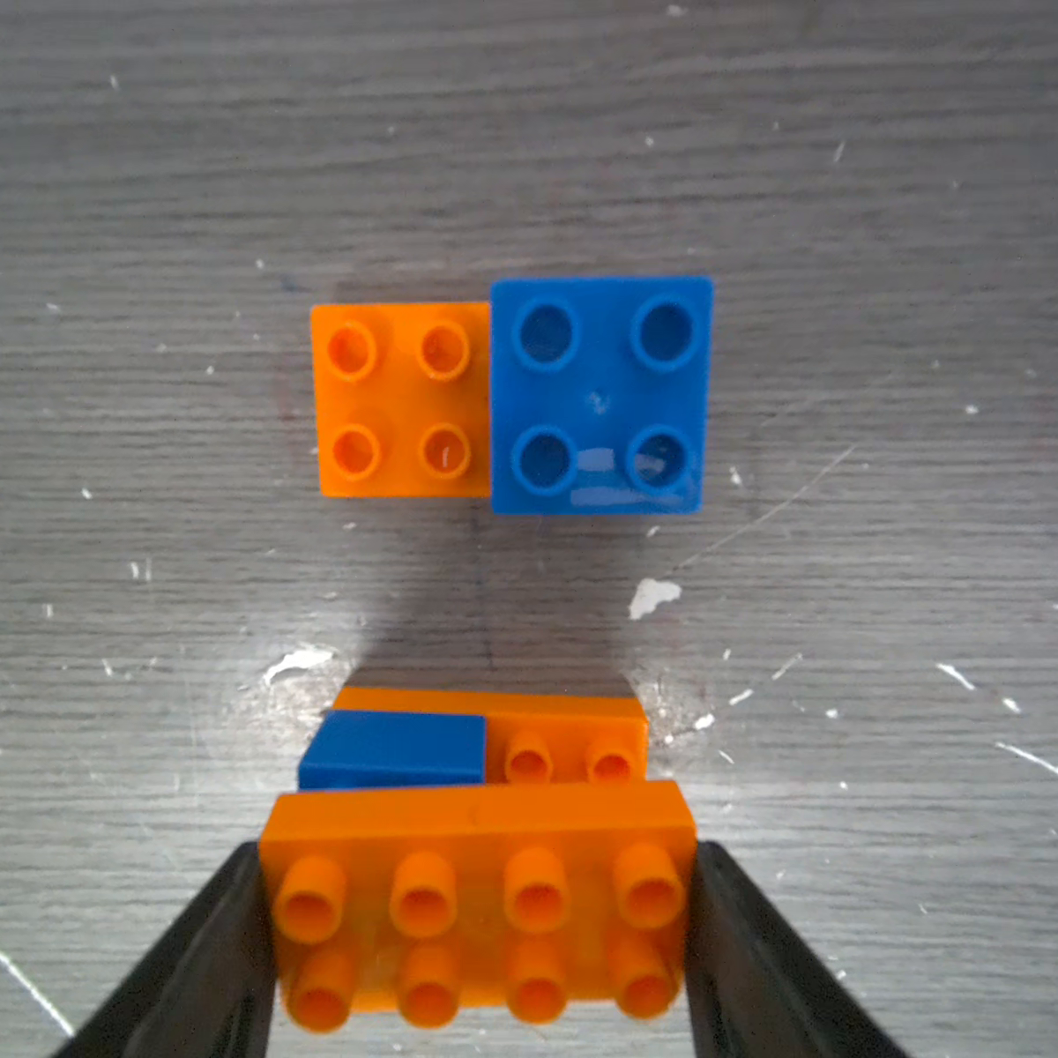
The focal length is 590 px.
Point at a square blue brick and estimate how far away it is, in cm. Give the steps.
Location: (601, 346)
Opposite edges: (491, 394), (707, 396)
Size in pixels = sqrt((707 - 491)^2 + (396 - 394)^2) = 216 px
Real size: about 3.0 cm
Depth = focal length * real size / size in pixels = 590 * 3.0 / 216 = 8.2 cm
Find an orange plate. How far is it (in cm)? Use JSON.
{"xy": [401, 358], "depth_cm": 10.3}
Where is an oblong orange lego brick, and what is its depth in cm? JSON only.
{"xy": [554, 736], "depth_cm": 11.3}
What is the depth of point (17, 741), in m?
0.130
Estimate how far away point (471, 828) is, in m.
0.083
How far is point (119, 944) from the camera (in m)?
0.139
